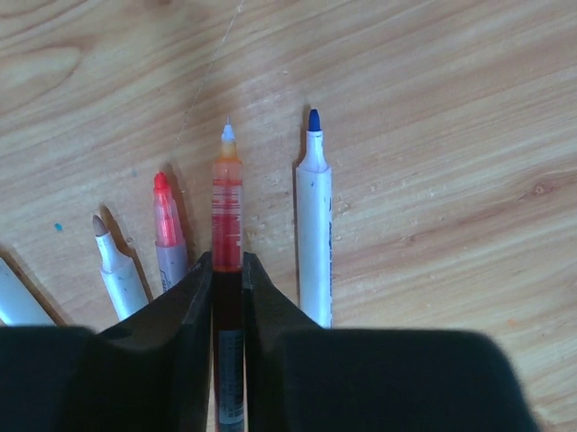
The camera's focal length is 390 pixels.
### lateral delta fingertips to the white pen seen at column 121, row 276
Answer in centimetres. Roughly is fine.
4cm to the left

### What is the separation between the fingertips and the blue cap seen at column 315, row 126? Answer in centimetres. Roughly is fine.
6cm

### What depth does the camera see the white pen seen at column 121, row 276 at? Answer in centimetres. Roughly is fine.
15cm

